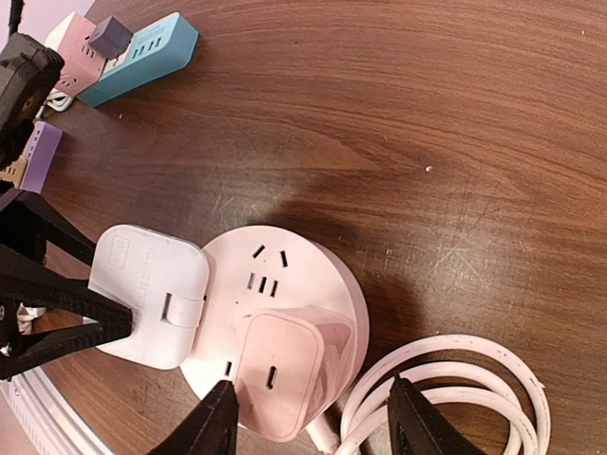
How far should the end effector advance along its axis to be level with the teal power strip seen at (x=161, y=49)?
7.9 in from the fingertips.
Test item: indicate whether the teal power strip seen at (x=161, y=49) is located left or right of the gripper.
The teal power strip seen at (x=161, y=49)? left.
